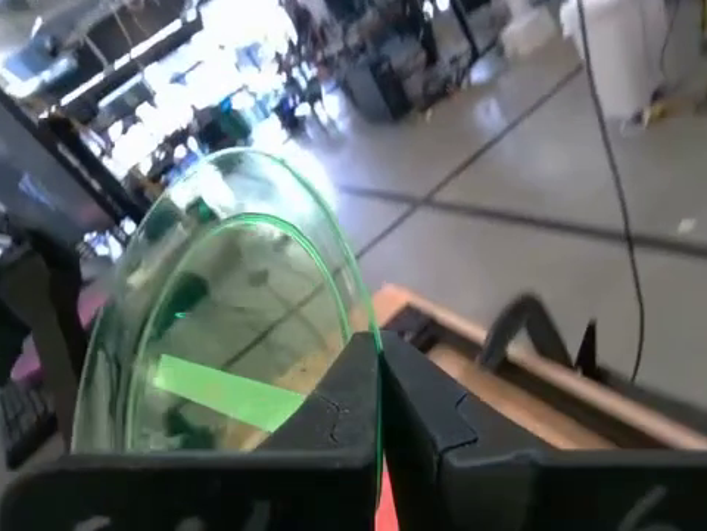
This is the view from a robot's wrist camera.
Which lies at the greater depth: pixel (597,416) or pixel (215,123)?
Pixel (215,123)

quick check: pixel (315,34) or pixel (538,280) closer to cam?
Pixel (538,280)

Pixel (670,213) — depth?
1.76 m

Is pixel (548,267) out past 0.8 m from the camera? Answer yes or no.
Yes

